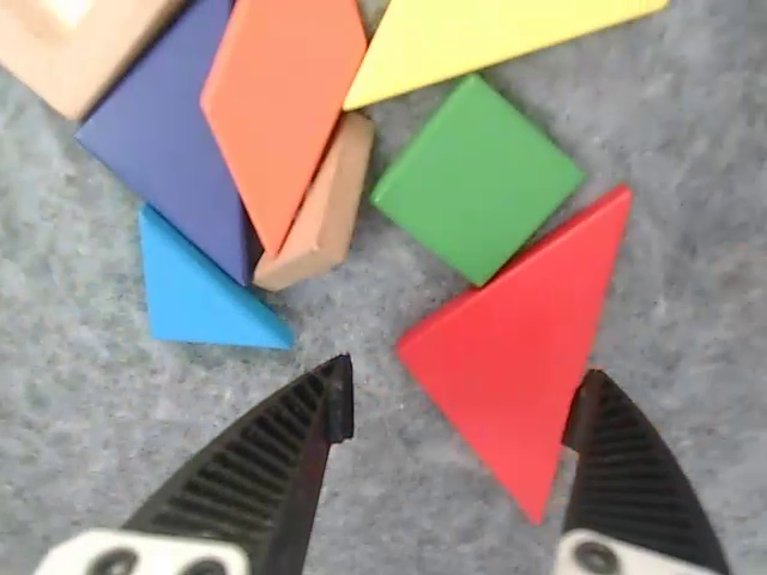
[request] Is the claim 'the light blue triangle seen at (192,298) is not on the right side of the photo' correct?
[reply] Yes
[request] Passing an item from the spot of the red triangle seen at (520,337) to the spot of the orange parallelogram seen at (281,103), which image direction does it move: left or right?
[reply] Left
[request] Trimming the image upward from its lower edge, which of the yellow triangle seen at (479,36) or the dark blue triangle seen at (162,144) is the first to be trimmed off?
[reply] The dark blue triangle
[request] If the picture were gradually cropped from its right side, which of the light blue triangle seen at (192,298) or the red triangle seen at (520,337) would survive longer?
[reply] The light blue triangle
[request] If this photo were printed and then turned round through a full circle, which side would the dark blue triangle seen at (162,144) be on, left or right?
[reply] Left
